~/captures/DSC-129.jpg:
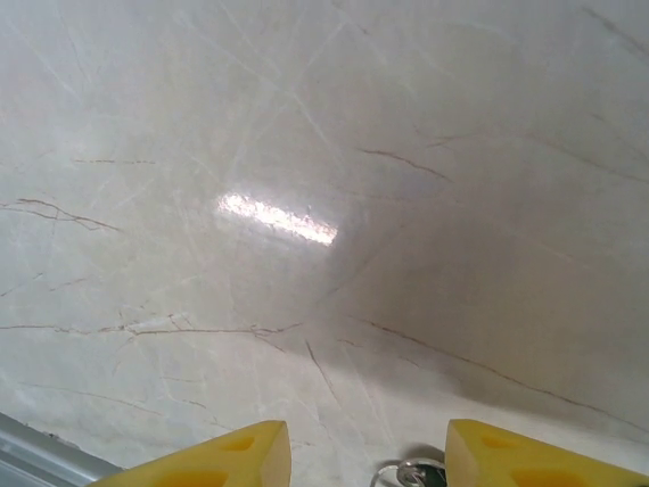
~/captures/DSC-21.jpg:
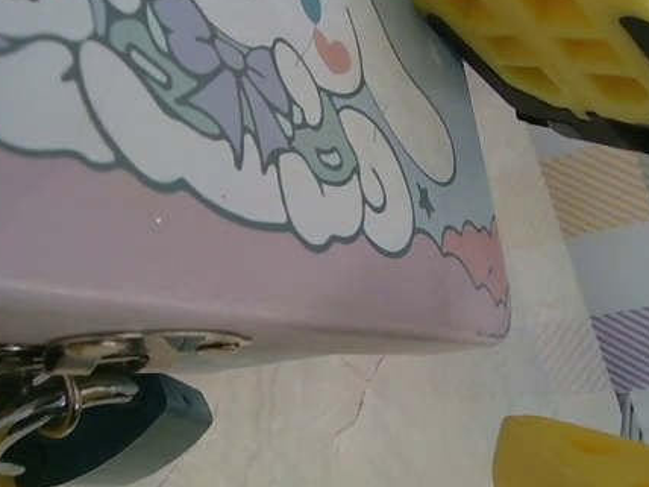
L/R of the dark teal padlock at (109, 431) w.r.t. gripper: Left
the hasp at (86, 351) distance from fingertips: 4.7cm
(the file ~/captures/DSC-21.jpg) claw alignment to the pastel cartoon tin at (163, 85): 0.9cm left, 6.0cm up
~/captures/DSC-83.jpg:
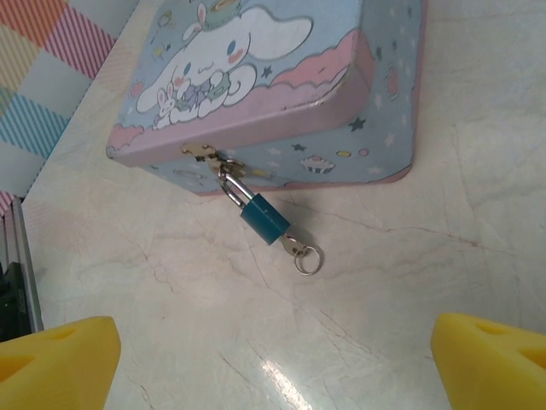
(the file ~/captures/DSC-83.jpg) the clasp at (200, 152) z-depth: 17.1cm
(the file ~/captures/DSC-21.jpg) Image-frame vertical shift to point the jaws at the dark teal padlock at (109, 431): Up
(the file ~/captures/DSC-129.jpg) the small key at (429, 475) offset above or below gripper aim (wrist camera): 2.8cm down
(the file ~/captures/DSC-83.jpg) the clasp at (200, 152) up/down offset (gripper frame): 2.2cm up
